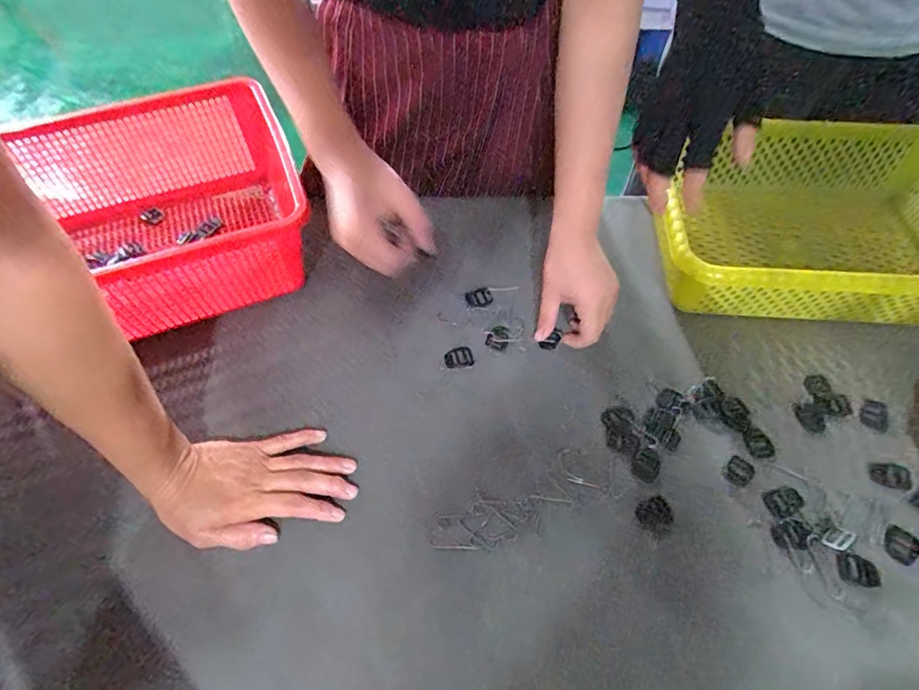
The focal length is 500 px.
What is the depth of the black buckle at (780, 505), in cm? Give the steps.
Edges: (765, 507), (802, 497)
Actual span ≈ 3.2 cm
Apparent span = √((802 - 765)² + (507 - 497)²) = 38 px
Depth = focal length · actual span / apparent span = 500 · 3.2 / 38 = 42.1 cm
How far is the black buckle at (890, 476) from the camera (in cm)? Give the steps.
Edges: (867, 470), (912, 481)
Actual span ≈ 3.9 cm
Apparent span = √((912 - 867)² + (481 - 470)²) = 46 px
Depth = focal length · actual span / apparent span = 500 · 3.9 / 46 = 42.4 cm
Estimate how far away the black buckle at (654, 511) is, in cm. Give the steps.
Edges: (634, 513), (673, 513)
Actual span ≈ 3.2 cm
Apparent span = 673 - 634 = 39 px
Depth = focal length · actual span / apparent span = 500 · 3.2 / 39 = 41.0 cm
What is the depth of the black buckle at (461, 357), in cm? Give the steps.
Edges: (443, 359), (474, 359)
Actual span ≈ 3.1 cm
Apparent span = 474 - 443 = 31 px
Depth = focal length · actual span / apparent span = 500 · 3.1 / 31 = 50.0 cm
